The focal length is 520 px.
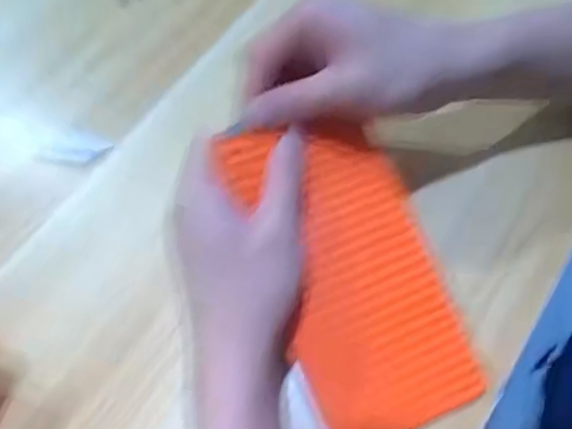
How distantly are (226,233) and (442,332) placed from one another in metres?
0.138

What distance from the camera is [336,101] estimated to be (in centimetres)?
30.3

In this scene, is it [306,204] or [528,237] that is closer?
[306,204]

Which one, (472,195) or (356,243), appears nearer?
(356,243)

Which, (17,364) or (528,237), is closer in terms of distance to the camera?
(17,364)

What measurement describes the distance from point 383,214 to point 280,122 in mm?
81

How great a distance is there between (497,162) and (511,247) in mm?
62

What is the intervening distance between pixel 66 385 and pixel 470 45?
1.003ft

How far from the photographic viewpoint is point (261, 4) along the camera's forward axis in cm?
49.9

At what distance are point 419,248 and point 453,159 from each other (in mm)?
98

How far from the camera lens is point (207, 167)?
0.284 metres

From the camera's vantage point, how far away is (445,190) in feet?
1.168

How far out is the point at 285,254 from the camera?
0.916ft

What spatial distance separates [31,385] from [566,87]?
0.384m

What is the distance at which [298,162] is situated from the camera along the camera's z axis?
1.005 ft

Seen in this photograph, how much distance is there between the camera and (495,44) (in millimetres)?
302

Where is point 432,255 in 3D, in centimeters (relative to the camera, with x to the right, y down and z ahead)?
(8.8, 2.4, 30.4)

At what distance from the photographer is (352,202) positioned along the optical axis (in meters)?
0.309

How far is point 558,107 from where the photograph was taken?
35.1 cm

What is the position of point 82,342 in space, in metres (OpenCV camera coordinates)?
(-0.152, 0.097, 0.402)

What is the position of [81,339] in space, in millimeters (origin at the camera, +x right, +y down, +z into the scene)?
(-153, 94, 402)
